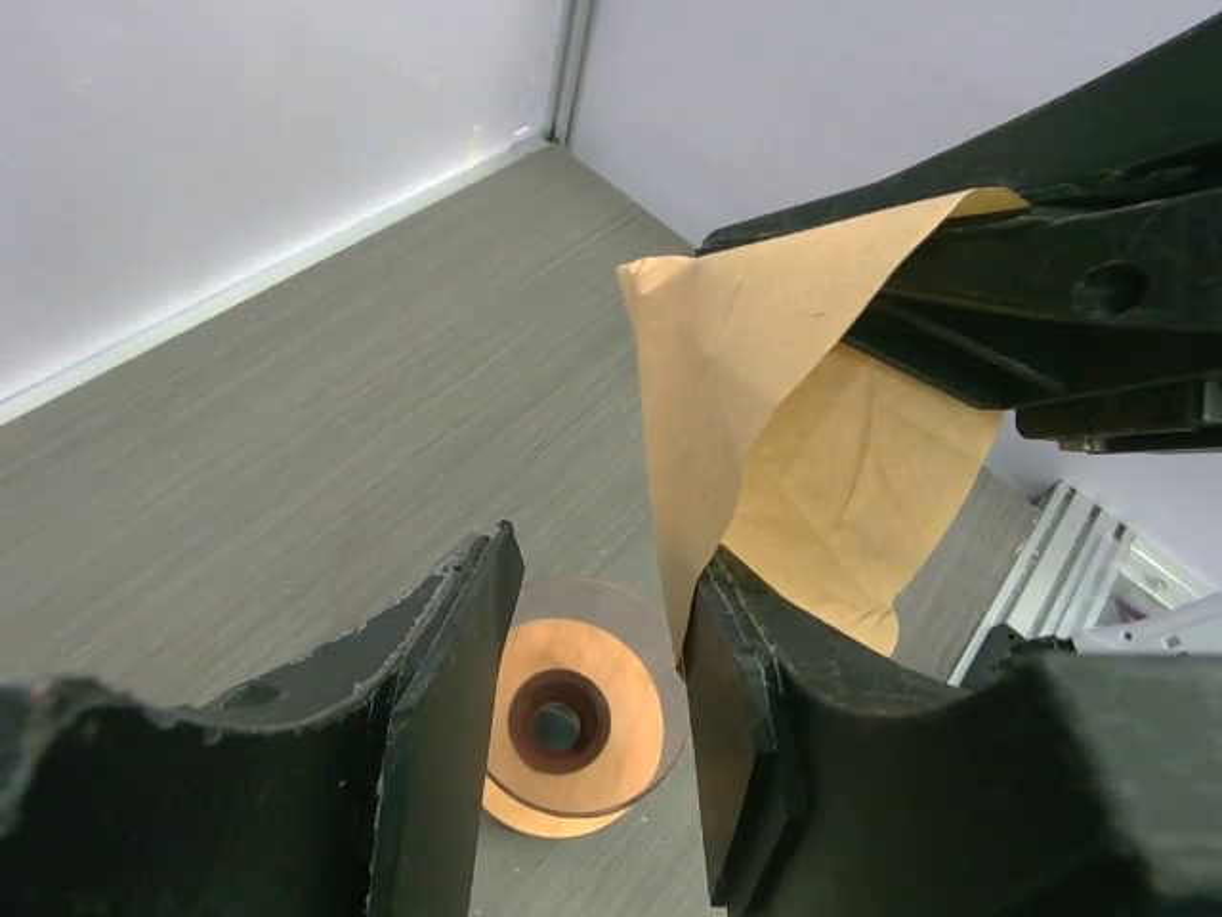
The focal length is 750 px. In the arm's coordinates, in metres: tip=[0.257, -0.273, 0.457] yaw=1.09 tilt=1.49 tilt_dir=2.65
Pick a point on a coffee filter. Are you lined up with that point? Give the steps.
Coffee filter: pixel (764, 383)
Spot straight below the gripper: (479, 857)
Offset right in the image ≈ 0.018 m
Offset up in the image ≈ 0.005 m
Image right, in the arm's axes = (cos(yaw), sin(yaw)) = (cos(1.09), sin(1.09)) = (0.462, 0.887)
Image up, in the arm's axes = (-sin(yaw), cos(yaw)) = (-0.887, 0.462)
Move = offset right * image right + offset up * image up = 0.018 * (0.462, 0.887) + 0.005 * (-0.887, 0.462) = (0.004, 0.018) m
New position = tip + move = (0.257, -0.273) + (0.004, 0.018) = (0.261, -0.255) m
Distance to move = sqrt(0.004^2 + 0.018^2) = 0.018 m
Lined up (within 0.02 m)? 0.018 < 0.02, so yes
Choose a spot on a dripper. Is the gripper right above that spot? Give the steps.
Dripper: pixel (615, 673)
Spot straight below the gripper: (479, 857)
Offset right in the image ≈ 0.065 m
Offset up in the image ≈ 0.081 m
Image right, in the arm's axes = (cos(yaw), sin(yaw)) = (cos(1.09), sin(1.09)) = (0.462, 0.887)
Image up, in the arm's axes = (-sin(yaw), cos(yaw)) = (-0.887, 0.462)
Move = offset right * image right + offset up * image up = 0.065 * (0.462, 0.887) + 0.081 * (-0.887, 0.462) = (-0.042, 0.095) m
New position = tip + move = (0.257, -0.273) + (-0.042, 0.095) = (0.215, -0.178) m
Distance to move = sqrt((-0.042)^2 + 0.095^2) = 0.104 m
Lined up (within 0.02 m)? 0.104 >= 0.02, so no
